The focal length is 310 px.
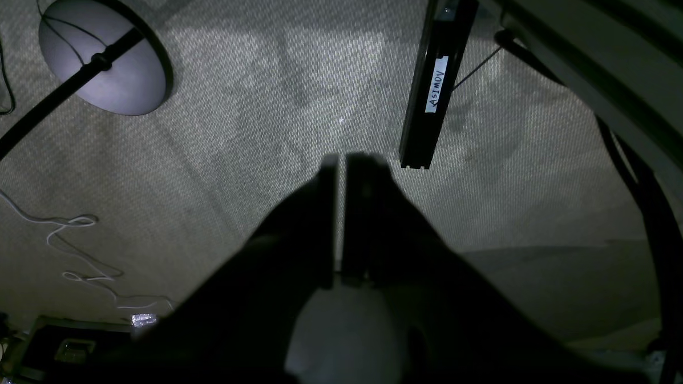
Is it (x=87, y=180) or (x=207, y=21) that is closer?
(x=207, y=21)

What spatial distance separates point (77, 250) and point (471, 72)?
1164 mm

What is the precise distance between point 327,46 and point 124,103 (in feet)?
1.300

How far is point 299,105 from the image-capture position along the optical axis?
56.2 centimetres

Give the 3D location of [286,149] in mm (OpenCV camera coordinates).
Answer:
(-109, -85, 629)

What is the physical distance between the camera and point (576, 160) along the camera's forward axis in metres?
0.566

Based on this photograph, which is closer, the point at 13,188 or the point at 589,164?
the point at 589,164

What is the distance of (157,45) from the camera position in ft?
1.691

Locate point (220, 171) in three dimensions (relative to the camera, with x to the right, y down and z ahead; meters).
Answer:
(-0.261, -0.044, 0.686)

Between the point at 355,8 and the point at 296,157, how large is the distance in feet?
0.964

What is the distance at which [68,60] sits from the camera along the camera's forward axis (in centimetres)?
53.8

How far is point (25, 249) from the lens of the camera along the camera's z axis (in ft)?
3.186

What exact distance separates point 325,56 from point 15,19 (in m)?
0.498

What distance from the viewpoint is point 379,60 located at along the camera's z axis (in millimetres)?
492

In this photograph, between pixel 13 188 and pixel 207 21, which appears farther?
pixel 13 188

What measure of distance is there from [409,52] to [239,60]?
0.898 feet

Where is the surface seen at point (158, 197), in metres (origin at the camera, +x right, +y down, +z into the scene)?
(-0.437, 0.013, 0.762)

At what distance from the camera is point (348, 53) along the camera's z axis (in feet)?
1.610

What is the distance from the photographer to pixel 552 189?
615 millimetres

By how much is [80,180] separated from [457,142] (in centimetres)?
84.9

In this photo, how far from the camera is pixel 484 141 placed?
1.847 feet
